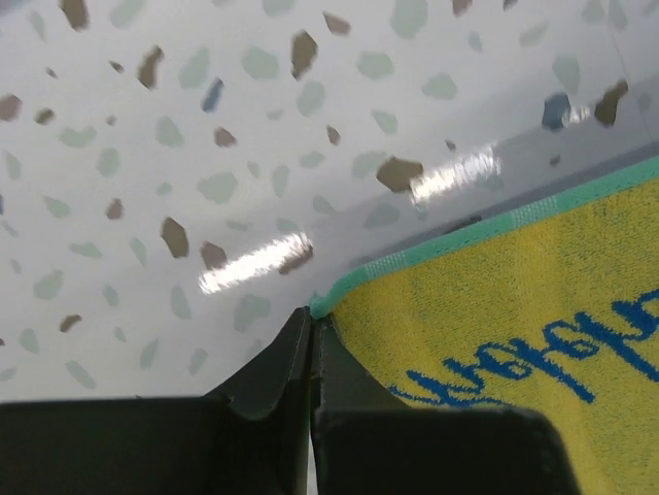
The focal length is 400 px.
If you measured from the camera, would point 642,269 or point 95,241 be closer? Answer in a sentence. It looks like point 642,269 is nearer.
Find out if point 54,321 is farther than 30 cm from the camera
Yes or no? no
What's the camera depth reading for point 400,45? Tell me briefly. Maybe 17.6 cm.
How far does point 242,185 lie from the point of view of this shot? Answer in a sentence. It's about 19.0 cm away.
I want to know how far point 487,172 is from the camera. Tell me briefly. 17.7 cm.
How much distance separates the camera from point 117,138? Answer in a sentence. I'd say 19.5 cm.
Point 642,269 is how far from point 95,241? Tell me briefly. Around 24.8 cm, point to point.
